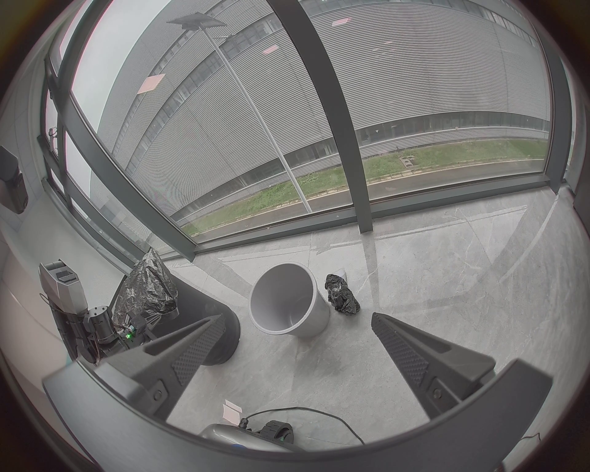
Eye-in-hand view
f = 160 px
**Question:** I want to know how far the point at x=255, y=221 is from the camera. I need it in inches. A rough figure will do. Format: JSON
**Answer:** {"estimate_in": 41}

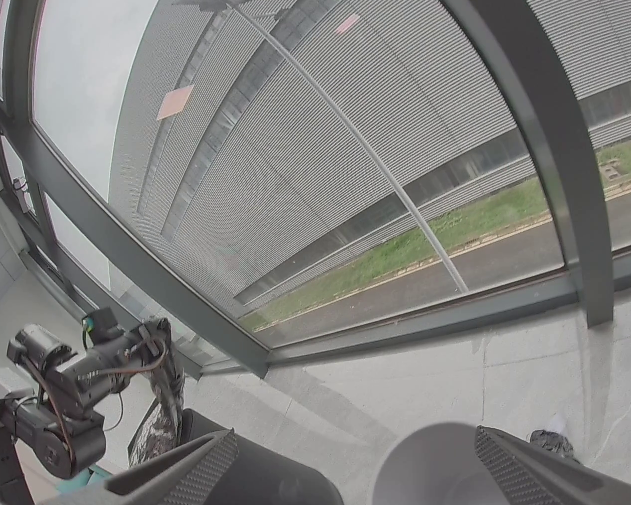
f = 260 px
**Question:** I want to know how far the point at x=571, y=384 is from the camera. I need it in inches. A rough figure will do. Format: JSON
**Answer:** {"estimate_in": 12}

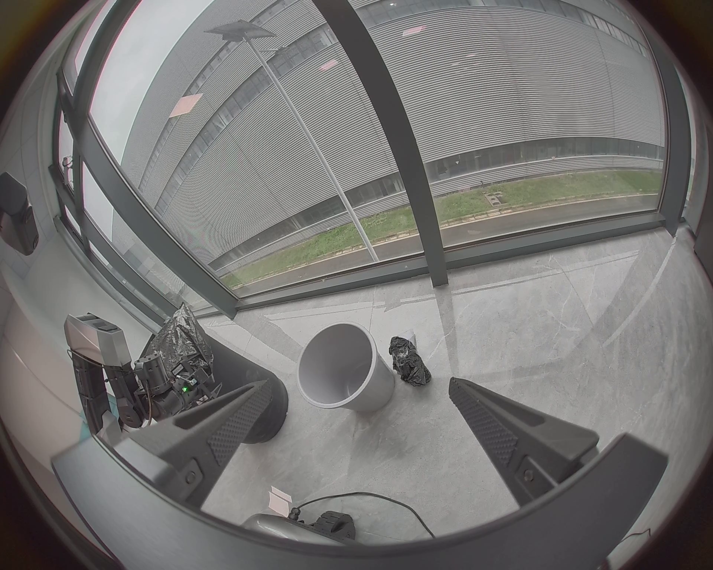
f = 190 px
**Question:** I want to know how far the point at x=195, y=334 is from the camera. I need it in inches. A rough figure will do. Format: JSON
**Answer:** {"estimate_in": 17}

